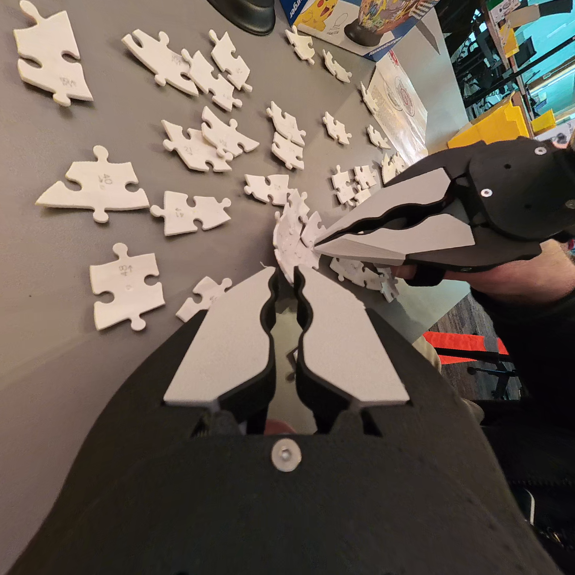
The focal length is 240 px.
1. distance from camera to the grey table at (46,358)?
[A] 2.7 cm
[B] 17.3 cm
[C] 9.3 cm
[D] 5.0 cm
C
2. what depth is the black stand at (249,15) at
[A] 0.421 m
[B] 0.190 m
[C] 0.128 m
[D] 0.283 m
B
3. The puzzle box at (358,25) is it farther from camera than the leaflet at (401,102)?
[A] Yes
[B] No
B
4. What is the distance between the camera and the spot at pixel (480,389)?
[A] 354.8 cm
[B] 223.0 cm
B
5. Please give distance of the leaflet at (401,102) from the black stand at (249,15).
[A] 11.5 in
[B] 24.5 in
A
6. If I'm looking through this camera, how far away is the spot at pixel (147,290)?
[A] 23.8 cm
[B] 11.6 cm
B
